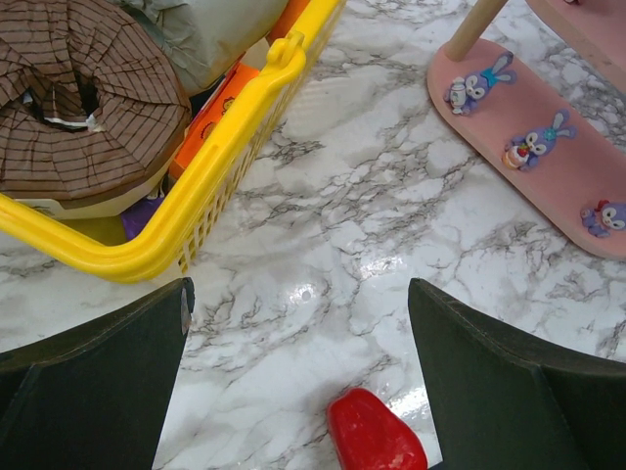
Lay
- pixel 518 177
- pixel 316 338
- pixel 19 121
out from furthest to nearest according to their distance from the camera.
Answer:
1. pixel 518 177
2. pixel 316 338
3. pixel 19 121

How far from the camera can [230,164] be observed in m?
0.191

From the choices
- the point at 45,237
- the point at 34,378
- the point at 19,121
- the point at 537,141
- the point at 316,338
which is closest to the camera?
the point at 34,378

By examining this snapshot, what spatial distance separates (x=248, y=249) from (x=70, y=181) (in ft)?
0.784

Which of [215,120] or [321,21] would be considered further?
[215,120]

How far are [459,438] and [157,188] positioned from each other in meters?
0.266

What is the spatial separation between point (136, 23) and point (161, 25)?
0.133 ft

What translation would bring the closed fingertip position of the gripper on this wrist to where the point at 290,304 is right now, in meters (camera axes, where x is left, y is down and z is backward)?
(0.021, 0.050, -0.259)

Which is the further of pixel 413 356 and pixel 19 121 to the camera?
pixel 413 356

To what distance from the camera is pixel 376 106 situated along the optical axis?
0.520 metres

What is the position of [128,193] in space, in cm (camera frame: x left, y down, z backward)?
(11.0, -2.7, -22.4)

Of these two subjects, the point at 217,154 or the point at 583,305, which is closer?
the point at 217,154

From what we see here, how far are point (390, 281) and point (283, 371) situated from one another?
157 mm

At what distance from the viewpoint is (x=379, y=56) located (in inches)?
21.67

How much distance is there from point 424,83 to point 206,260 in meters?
0.400

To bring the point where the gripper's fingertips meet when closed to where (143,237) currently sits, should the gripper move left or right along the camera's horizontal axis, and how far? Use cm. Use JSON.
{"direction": "left", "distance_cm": 6.4}

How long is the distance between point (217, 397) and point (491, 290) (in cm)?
34.0

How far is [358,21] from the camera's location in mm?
565

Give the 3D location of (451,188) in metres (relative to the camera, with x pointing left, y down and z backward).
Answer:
(-0.179, -0.067, -0.505)

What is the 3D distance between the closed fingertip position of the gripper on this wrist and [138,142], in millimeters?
123

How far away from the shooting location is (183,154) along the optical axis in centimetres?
28.9

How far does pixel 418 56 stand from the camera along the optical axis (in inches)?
22.38

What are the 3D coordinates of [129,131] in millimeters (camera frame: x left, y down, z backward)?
(97, -56, -199)

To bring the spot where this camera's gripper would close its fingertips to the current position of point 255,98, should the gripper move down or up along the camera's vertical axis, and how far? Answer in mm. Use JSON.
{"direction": "up", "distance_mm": 89}

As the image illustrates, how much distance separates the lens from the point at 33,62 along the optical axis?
0.178 m

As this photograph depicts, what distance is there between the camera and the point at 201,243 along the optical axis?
38.5cm

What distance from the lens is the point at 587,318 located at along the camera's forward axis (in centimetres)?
49.0
